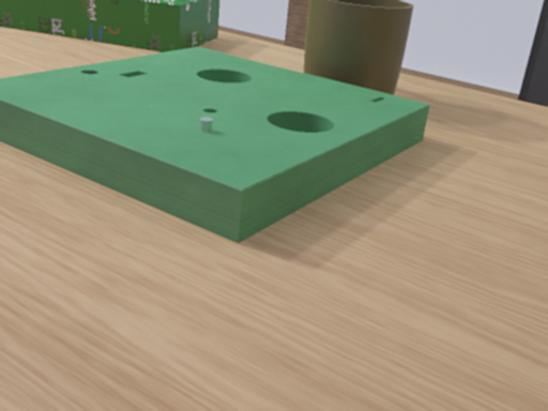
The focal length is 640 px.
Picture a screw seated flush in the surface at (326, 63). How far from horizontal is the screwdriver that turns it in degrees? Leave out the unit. 3
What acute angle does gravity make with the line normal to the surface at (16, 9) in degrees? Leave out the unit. 90
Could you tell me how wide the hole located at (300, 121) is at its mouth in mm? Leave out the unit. 40
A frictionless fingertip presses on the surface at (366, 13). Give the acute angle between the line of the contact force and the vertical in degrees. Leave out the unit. 90
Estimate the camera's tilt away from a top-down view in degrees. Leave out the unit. 65
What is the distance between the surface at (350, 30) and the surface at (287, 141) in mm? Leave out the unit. 175
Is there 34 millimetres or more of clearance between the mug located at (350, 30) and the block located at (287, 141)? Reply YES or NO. NO
